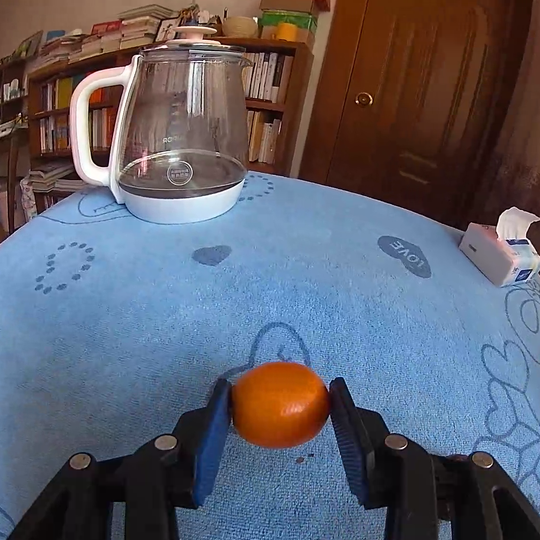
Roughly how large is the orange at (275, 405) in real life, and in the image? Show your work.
True span: about 3.7 cm
Edge pixels: (232, 405), (328, 405)
Span in pixels = 328 - 232 = 96 px
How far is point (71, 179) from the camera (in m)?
1.30
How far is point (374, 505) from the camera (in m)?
0.06
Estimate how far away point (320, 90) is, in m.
1.01
